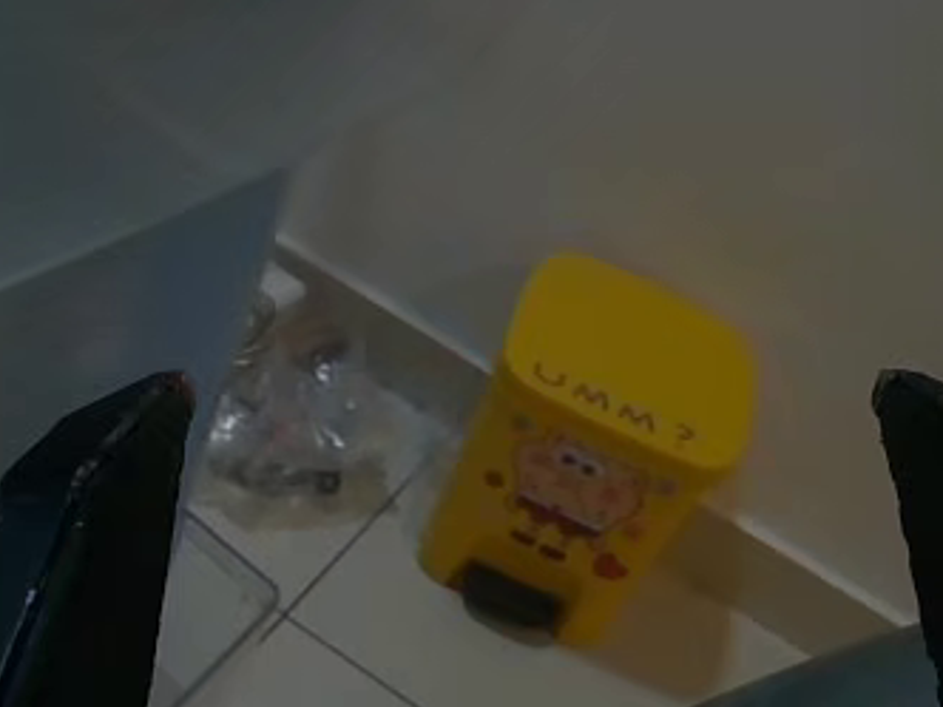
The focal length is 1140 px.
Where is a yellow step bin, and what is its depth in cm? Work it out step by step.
Pixel: (586, 447)
Endpoints: (478, 411), (704, 504)
Apparent span = sqrt((704 - 478)**2 + (504 - 411)**2) = 244 px
True span ~ 20.5 cm
Depth = focal length * true span / apparent span = 1140 * 20.5 / 244 = 95.8 cm
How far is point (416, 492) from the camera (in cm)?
116.8
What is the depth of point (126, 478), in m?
0.09
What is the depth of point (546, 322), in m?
1.00
